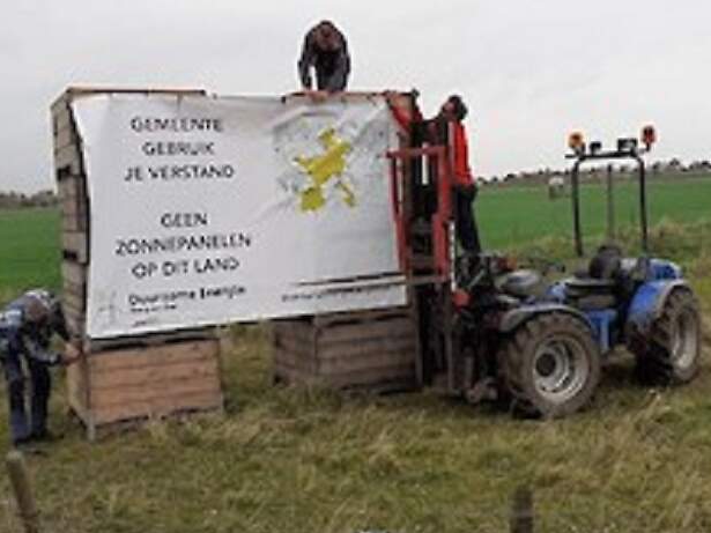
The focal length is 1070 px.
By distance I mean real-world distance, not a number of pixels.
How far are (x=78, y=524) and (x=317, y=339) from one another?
12.8 ft

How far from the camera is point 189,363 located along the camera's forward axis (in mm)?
9374

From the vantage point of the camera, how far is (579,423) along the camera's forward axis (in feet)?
28.4

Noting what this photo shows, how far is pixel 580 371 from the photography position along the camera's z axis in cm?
916

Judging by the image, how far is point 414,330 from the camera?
1021 cm

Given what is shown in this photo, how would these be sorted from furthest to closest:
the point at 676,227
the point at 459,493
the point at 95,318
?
the point at 676,227 > the point at 95,318 > the point at 459,493

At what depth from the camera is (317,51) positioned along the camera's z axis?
10461 mm

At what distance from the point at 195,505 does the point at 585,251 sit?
5.47 meters

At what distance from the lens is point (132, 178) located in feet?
29.9

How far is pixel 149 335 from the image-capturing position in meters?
9.32

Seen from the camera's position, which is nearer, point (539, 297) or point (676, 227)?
point (539, 297)

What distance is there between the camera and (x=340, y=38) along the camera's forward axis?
34.6 ft

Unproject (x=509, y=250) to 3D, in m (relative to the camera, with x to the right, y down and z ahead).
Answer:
(3.19, -0.34, 22.27)

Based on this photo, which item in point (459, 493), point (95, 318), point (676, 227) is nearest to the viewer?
point (459, 493)

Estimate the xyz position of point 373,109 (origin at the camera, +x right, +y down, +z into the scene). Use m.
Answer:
(0.18, -1.50, 10.22)

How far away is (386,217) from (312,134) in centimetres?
108

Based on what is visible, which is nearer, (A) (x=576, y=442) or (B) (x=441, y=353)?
(A) (x=576, y=442)

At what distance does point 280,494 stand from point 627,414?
3334 mm

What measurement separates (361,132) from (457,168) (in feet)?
4.05

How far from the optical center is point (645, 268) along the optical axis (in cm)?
1003

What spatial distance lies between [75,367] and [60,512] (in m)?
2.79

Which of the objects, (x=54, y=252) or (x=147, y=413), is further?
(x=54, y=252)

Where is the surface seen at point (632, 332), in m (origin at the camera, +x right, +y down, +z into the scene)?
(2.53, 0.60, 9.82)
